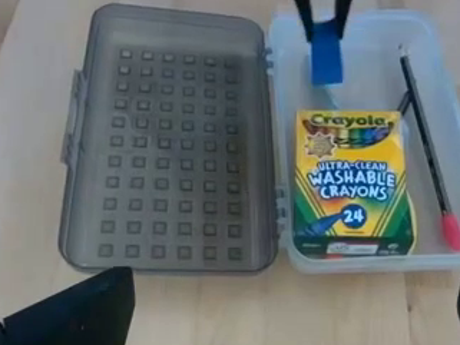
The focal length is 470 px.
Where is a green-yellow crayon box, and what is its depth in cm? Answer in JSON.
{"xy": [354, 221], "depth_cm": 27.9}
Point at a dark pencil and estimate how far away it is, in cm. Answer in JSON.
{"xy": [411, 96], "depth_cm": 37.2}
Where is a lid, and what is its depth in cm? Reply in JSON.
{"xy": [169, 199], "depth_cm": 32.6}
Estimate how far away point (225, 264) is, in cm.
31.2
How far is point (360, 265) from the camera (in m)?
0.29
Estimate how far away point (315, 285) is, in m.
0.31
